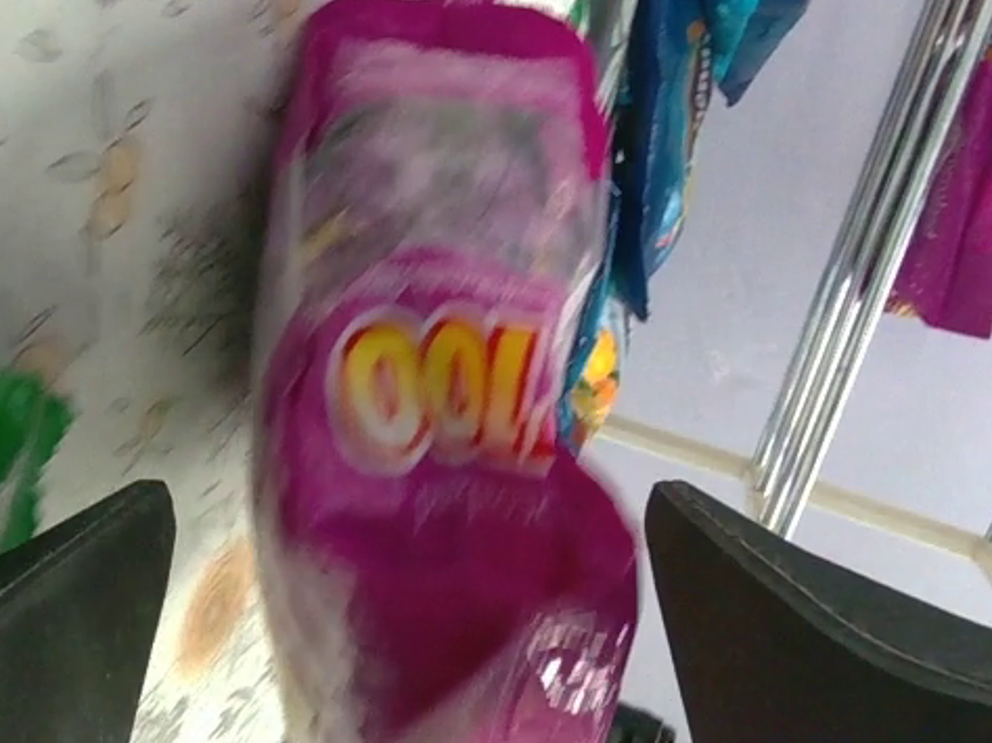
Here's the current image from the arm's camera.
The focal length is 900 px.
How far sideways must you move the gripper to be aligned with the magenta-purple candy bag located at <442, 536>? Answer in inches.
right by 0.2 in
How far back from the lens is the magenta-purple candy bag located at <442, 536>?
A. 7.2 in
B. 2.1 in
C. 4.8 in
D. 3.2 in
C
